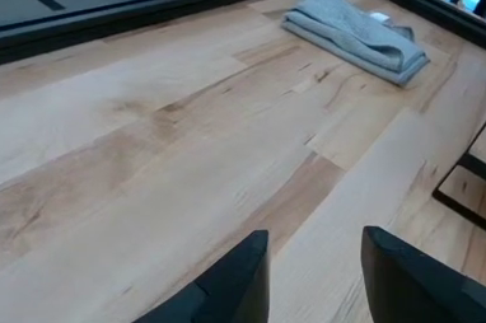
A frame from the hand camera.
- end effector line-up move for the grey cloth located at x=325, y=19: Right 4.4 centimetres and up 6.2 centimetres.
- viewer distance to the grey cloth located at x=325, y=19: 47.1 centimetres.
